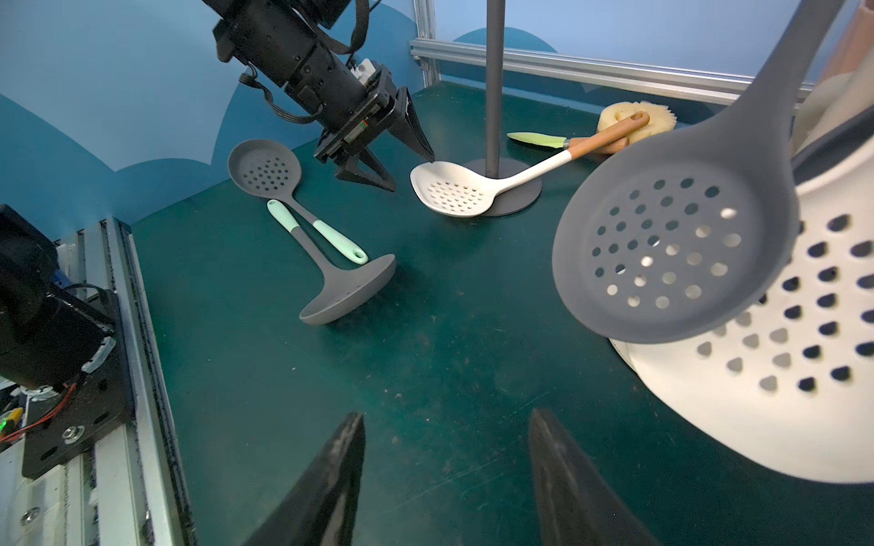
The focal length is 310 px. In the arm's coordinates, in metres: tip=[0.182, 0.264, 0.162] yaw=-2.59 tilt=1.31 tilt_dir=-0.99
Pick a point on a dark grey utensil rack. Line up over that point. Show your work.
Dark grey utensil rack: at (494, 85)
Going straight down, the gripper lands at: (471, 532)
Offset right in the image ~ 0.058 m
Offset up in the image ~ 0.345 m
Image right, in the arm's axes = (cos(yaw), sin(yaw)) = (cos(-2.59), sin(-2.59)) = (-0.852, -0.524)
Image up, in the arm's axes = (-sin(yaw), cos(yaw)) = (0.524, -0.852)
Move = offset right * image right + offset up * image up = 0.058 * (-0.852, -0.524) + 0.345 * (0.524, -0.852) = (0.131, -0.324) m
Goal = tip + move = (0.182, 0.264) + (0.131, -0.324) = (0.313, -0.060) m
Distance to move = sqrt(0.131**2 + (-0.324)**2) = 0.349 m
Lined up to begin with (within 0.02 m)? 0.349 >= 0.02, so no
